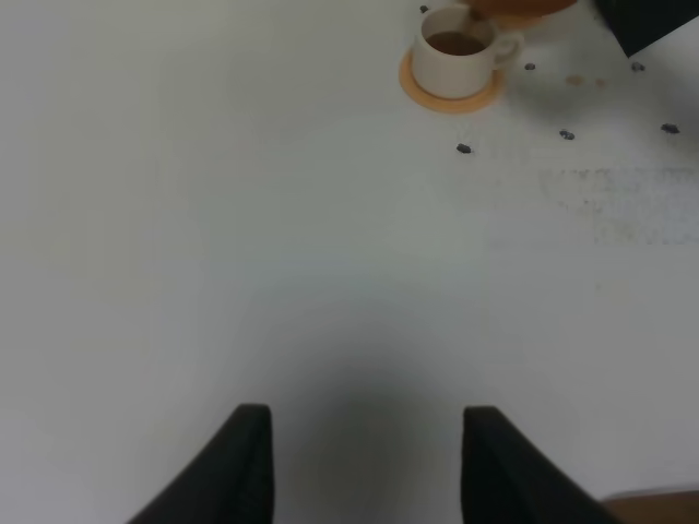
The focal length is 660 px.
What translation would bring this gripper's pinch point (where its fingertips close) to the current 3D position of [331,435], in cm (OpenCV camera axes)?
(-1.6, 5.7, 21.8)

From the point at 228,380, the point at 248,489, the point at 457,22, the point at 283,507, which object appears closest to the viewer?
the point at 248,489

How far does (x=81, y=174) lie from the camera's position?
0.43 meters

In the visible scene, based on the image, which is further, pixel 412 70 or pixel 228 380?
pixel 412 70

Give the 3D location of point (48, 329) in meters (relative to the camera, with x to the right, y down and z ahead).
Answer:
(-0.169, 0.035, 0.369)

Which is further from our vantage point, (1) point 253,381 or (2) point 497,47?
(2) point 497,47

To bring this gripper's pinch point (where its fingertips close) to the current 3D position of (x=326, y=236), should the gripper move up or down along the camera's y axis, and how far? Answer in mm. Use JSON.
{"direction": "up", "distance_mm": 49}

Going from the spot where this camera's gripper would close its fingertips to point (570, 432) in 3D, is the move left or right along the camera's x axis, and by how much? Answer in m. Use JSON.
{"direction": "right", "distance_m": 0.108}

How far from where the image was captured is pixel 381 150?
0.45 m

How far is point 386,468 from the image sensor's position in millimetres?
333

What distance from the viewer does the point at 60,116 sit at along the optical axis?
45.6 centimetres

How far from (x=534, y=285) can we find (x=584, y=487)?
0.382 ft

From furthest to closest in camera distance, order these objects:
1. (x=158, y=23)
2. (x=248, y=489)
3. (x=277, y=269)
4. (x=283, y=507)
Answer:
(x=158, y=23) → (x=277, y=269) → (x=283, y=507) → (x=248, y=489)

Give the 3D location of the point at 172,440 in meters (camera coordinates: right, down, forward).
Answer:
(-0.093, 0.088, 0.338)

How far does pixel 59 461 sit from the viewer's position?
33.0 cm

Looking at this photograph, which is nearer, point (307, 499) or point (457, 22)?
point (307, 499)

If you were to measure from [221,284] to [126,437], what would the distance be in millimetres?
98

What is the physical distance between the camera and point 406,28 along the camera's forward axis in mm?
515

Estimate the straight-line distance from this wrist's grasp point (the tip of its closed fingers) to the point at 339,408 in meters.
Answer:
0.23

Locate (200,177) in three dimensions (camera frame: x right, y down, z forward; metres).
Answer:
(-0.101, -0.058, 0.431)

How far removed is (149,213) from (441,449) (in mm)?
226

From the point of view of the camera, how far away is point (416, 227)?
41.4 centimetres

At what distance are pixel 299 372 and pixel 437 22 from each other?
266 mm

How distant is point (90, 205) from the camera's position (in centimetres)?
41.5

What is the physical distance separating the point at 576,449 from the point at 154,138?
1.063 ft

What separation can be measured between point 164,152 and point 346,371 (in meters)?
0.20

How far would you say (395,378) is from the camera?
1.178ft
